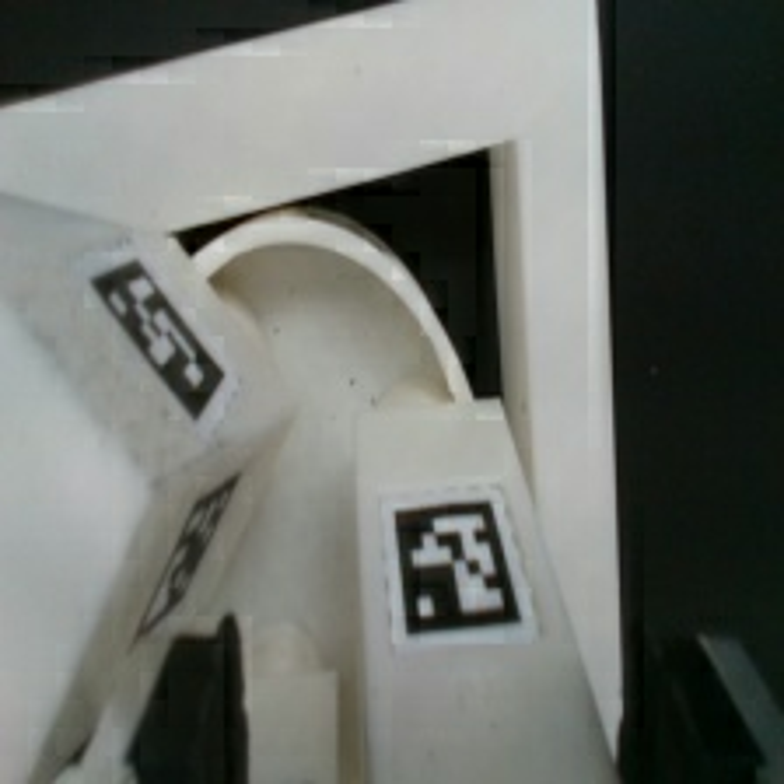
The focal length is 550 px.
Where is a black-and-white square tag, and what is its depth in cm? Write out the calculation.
Pixel: (453, 558)
Opposite edges: (386, 573), (519, 562)
Span in the image = sqrt((519 - 386)^2 + (573 - 562)^2) = 133 px
Physical span: about 2.4 cm
Depth = focal length * physical span / span in the image = 550 * 2.4 / 133 = 9.9 cm
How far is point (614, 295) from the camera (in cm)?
16.5
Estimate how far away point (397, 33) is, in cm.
12.3
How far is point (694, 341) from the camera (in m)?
0.169
